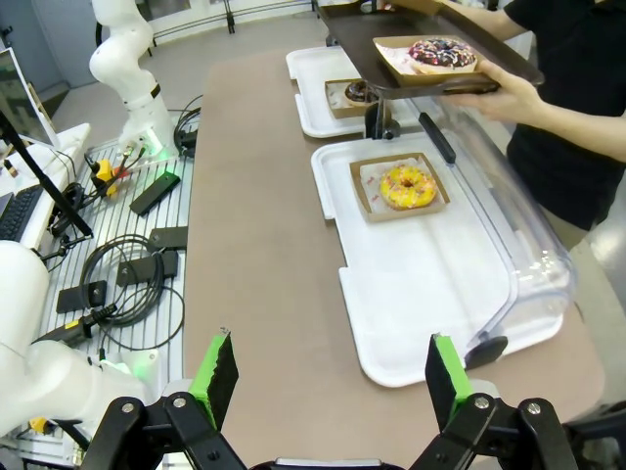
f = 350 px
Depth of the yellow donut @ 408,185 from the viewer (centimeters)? Estimated at 58.8 cm.
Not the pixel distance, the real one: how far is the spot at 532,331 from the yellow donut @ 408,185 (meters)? Around 0.313 m, point to point.
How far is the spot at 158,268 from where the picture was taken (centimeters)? Looks like 72.8 cm.
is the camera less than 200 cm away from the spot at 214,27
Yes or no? no
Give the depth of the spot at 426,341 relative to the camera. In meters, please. Close to 0.447 m.
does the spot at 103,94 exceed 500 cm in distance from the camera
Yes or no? no
